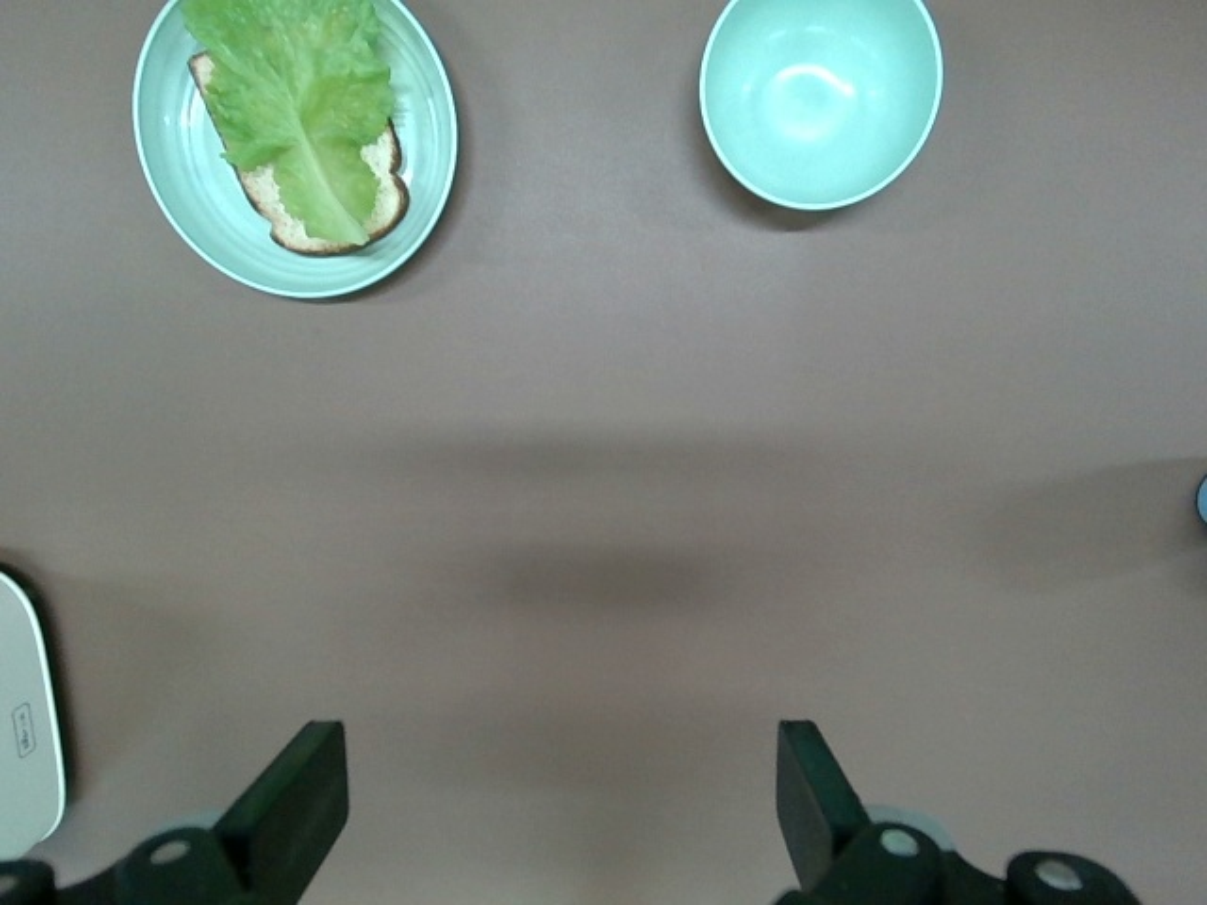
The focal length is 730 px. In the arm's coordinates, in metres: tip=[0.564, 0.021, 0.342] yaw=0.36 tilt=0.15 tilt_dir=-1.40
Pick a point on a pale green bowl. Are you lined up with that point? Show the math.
Pale green bowl: at (819, 89)
Where the gripper would land: (608, 433)
Gap right in the image: about 0.133 m
Gap up in the image: about 0.214 m
Image right, in the arm's axes = (cos(yaw), sin(yaw)) = (cos(0.36), sin(0.36)) = (0.936, 0.352)
Image up, in the arm's axes = (-sin(yaw), cos(yaw)) = (-0.352, 0.936)
Move = gap right * image right + gap up * image up = 0.133 * (0.936, 0.352) + 0.214 * (-0.352, 0.936) = (0.049, 0.247) m
New position = tip + move = (0.564, 0.021) + (0.049, 0.247) = (0.613, 0.268) m
Length of the move = sqrt(0.049^2 + 0.247^2) = 0.252 m
Lined up (within 0.02 m)? 0.252 >= 0.02, so no
